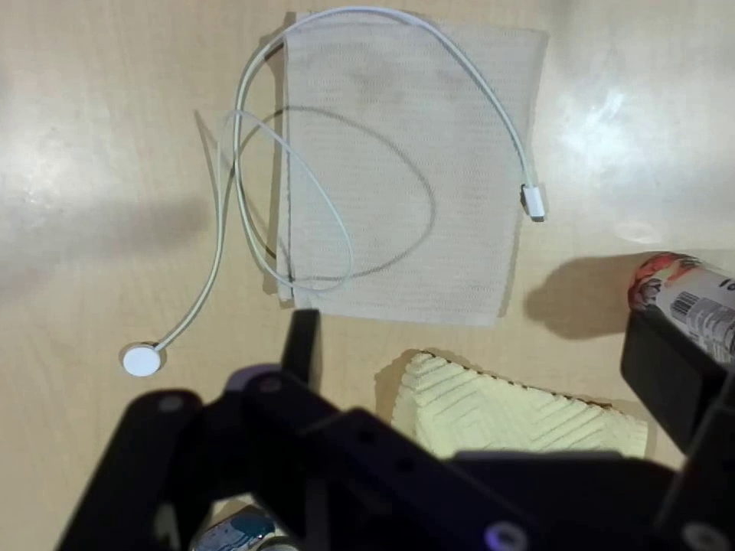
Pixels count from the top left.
Point x=502, y=239 is at a depth of 17.2 inches.
Point x=181, y=33 is at a depth of 16.2 inches.
Point x=102, y=206 has a depth from the camera of 17.2 inches.
Point x=125, y=492 is at a depth of 3.4 inches.
The z-distance from the camera to point x=583, y=242 is 17.8 inches.
Judging by eye, point x=501, y=395 is 18.2 inches from the camera.
The z-distance from the camera to point x=279, y=57 is 16.4 inches.
